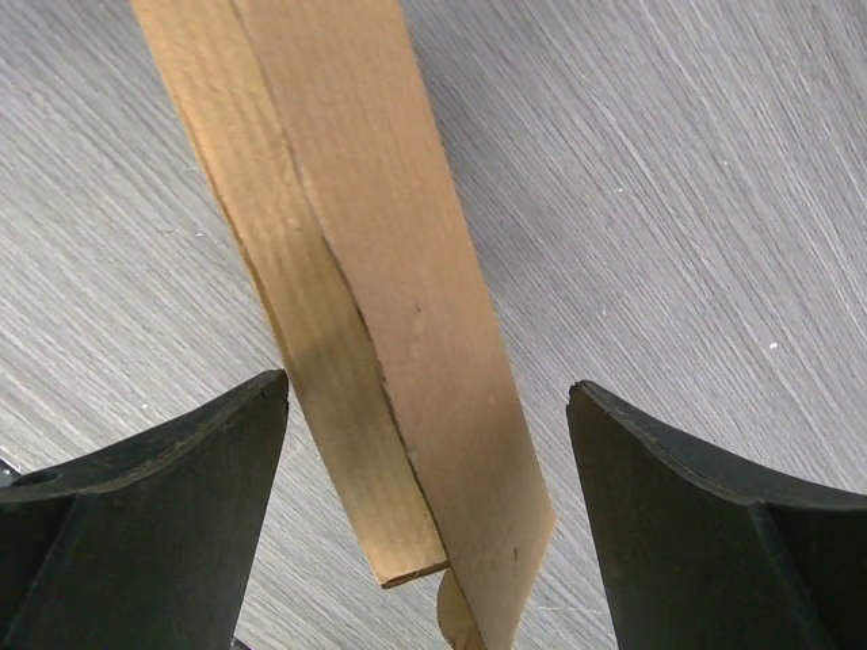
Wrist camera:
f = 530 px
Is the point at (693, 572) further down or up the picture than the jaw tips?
Down
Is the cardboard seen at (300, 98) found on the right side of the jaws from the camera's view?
No
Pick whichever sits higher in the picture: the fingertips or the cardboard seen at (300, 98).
The cardboard seen at (300, 98)
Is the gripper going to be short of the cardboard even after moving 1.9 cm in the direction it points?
Yes
